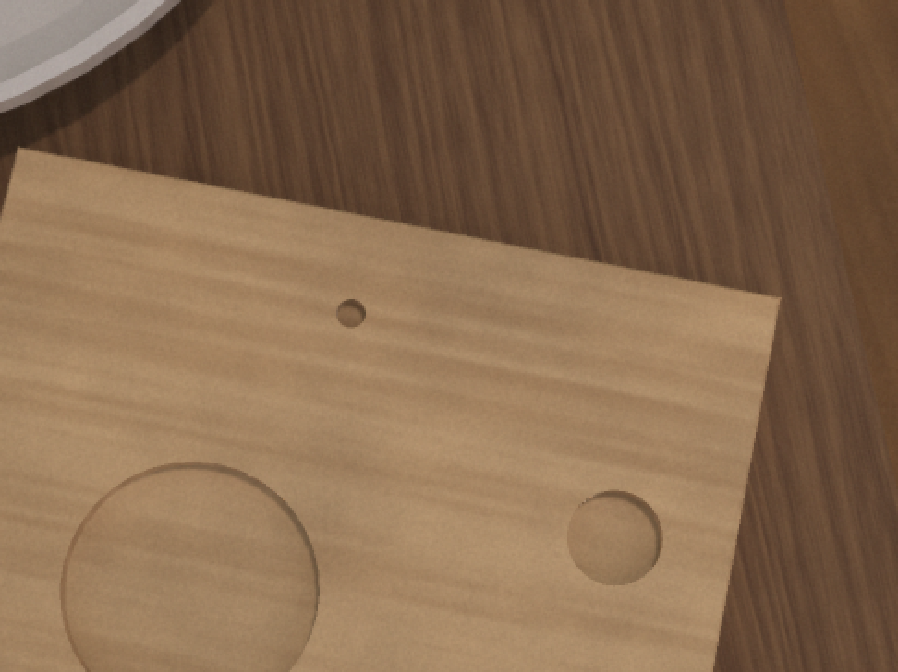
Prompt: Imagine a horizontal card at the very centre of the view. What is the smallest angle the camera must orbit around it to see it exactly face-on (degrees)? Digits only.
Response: 12

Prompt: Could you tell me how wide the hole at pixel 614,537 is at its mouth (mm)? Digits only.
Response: 18

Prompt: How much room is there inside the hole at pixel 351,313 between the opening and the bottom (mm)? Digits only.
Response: 4

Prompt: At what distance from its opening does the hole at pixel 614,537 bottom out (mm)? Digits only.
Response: 4

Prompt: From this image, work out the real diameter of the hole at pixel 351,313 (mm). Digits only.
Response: 6

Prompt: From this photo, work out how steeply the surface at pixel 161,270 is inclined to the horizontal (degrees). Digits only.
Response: 0

